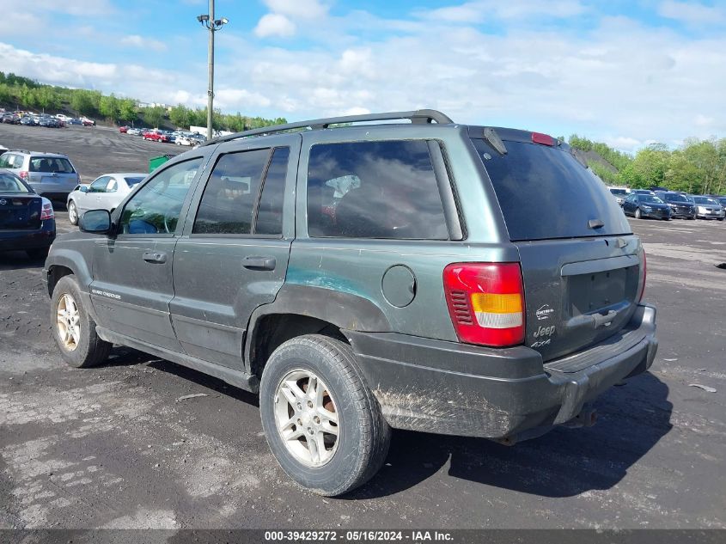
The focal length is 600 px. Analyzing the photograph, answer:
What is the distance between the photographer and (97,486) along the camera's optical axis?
10.8 feet

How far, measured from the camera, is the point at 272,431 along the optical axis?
3.47 metres

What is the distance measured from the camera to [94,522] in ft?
9.76

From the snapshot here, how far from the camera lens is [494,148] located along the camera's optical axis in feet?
10.3

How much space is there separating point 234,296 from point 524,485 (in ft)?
6.62

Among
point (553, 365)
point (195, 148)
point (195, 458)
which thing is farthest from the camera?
point (195, 148)

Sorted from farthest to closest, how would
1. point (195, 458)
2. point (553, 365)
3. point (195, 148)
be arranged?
point (195, 148) → point (195, 458) → point (553, 365)

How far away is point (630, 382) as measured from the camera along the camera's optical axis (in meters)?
5.30

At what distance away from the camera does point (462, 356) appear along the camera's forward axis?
2721 mm

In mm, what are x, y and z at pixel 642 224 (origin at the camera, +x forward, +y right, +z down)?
(29234, 13503, -2285)

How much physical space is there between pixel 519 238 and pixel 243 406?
8.33 ft

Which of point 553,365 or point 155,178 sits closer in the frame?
point 553,365

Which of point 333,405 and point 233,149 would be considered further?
point 233,149

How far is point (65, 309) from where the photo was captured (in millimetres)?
5387

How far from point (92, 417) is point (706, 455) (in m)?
4.11

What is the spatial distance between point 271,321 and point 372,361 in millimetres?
868

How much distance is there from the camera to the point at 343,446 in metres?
3.09

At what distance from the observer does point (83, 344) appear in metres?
5.09

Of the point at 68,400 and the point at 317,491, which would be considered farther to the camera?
the point at 68,400

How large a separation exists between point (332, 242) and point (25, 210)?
28.7 ft

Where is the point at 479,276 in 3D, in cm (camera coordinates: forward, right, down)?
(271, 52, 2)

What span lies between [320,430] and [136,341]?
2019mm

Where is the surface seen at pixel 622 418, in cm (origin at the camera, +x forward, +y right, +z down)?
(446, 191, 108)
